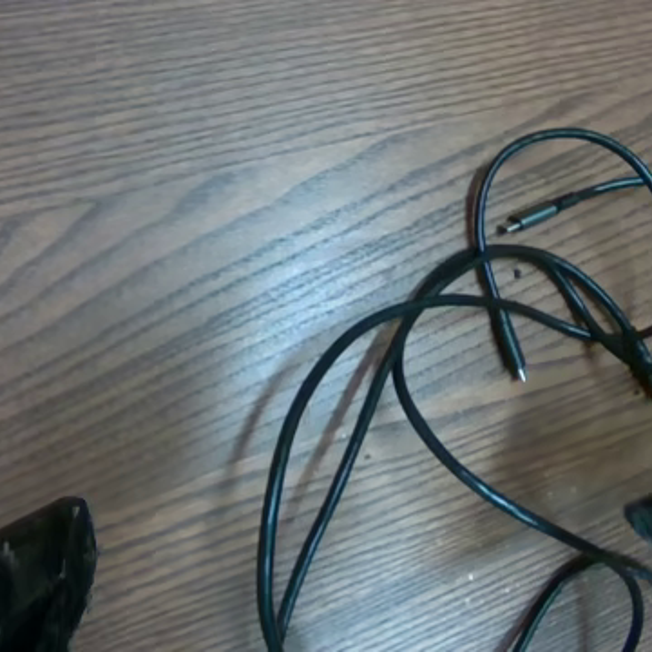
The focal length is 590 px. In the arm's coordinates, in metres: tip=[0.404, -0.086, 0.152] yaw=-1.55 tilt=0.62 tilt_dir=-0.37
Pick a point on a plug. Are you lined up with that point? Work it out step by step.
Plug: pixel (533, 218)
Where the gripper would land, going straight down: (287, 445)
Gap right in the image ~ 0.115 m
Gap up in the image ~ 0.109 m
Image right, in the arm's axes = (cos(yaw), sin(yaw)) = (cos(-1.55), sin(-1.55)) = (0.021, -1.000)
Image up, in the arm's axes = (-sin(yaw), cos(yaw)) = (1.000, 0.021)
Move = gap right * image right + gap up * image up = 0.115 * (0.021, -1.000) + 0.109 * (1.000, 0.021) = (0.111, -0.113) m
Target = tip + move = (0.404, -0.086) + (0.111, -0.113) = (0.515, -0.199) m
Distance to move = sqrt(0.111**2 + (-0.113)**2) = 0.158 m
Lined up (within 0.02 m)? 0.158 >= 0.02, so no
